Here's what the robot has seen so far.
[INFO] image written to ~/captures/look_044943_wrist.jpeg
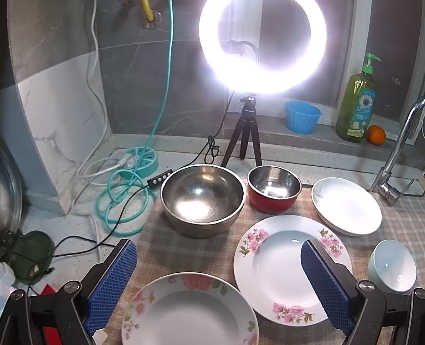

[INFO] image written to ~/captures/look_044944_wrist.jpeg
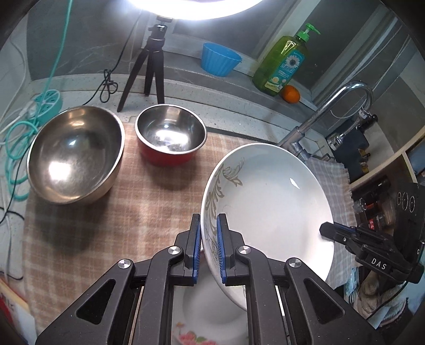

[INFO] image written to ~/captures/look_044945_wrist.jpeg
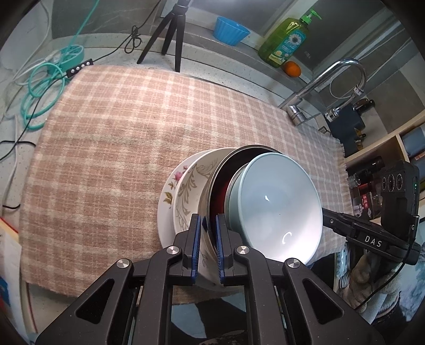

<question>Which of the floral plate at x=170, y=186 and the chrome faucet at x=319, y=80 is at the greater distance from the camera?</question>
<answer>It's the chrome faucet.</answer>
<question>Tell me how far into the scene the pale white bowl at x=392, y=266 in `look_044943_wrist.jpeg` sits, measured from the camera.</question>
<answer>I'd say 0.278m.</answer>
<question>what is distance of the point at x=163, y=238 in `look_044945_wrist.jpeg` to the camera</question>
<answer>I'd estimate 0.168m.</answer>
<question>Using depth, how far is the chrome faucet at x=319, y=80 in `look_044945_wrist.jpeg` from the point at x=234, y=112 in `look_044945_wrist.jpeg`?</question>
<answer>Roughly 0.275m.</answer>
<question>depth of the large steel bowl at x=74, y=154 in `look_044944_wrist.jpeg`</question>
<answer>Depth: 0.173m.</answer>
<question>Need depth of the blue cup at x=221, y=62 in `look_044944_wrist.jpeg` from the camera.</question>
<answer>Looks like 0.336m.</answer>
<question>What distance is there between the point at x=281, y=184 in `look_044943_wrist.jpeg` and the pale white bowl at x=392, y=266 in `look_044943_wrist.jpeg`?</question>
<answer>The distance is about 0.300m.</answer>
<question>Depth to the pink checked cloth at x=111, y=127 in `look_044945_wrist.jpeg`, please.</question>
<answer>It's roughly 0.207m from the lens.</answer>
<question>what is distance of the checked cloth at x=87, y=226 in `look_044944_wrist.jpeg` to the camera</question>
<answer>It's roughly 0.170m from the lens.</answer>
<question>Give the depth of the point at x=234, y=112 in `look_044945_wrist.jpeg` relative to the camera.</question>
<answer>The camera is 0.332m from the point at x=234, y=112 in `look_044945_wrist.jpeg`.</answer>
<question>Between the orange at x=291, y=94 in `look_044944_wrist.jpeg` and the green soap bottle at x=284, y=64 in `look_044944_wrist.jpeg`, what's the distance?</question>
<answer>Roughly 0.140m in a straight line.</answer>
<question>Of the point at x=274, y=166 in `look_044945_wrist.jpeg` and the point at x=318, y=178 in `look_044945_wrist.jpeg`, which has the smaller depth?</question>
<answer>The point at x=274, y=166 in `look_044945_wrist.jpeg` is closer.</answer>
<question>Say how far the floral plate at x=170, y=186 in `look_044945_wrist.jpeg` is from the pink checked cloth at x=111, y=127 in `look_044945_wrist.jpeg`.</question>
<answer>0.132m or so.</answer>
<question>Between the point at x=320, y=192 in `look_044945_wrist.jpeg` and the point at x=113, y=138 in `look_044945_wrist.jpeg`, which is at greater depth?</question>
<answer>The farther one is the point at x=320, y=192 in `look_044945_wrist.jpeg`.</answer>
